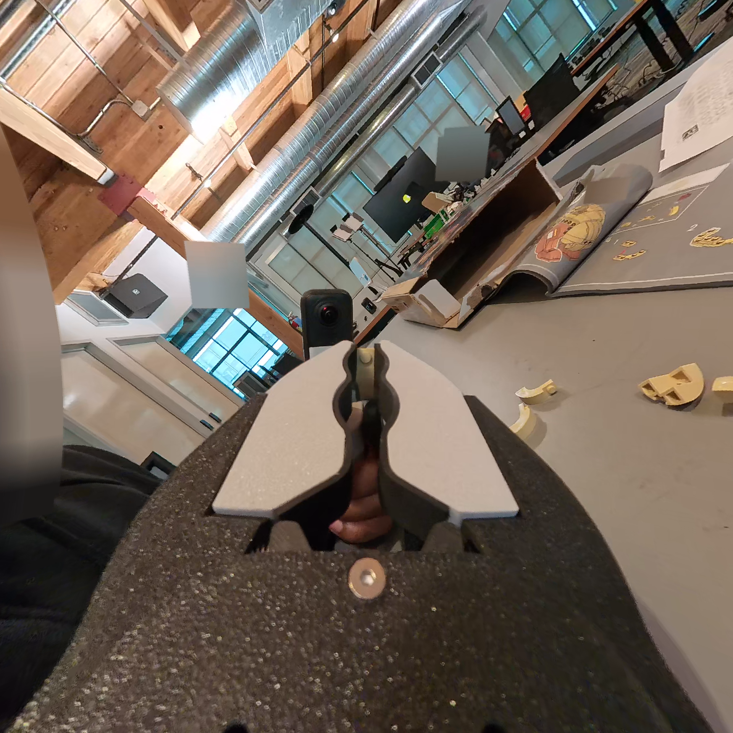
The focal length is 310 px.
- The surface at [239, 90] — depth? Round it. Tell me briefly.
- About 2.4 m.
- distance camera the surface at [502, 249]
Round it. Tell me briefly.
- Its depth is about 0.5 m.
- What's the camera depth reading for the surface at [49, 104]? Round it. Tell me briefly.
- Looks like 2.3 m.
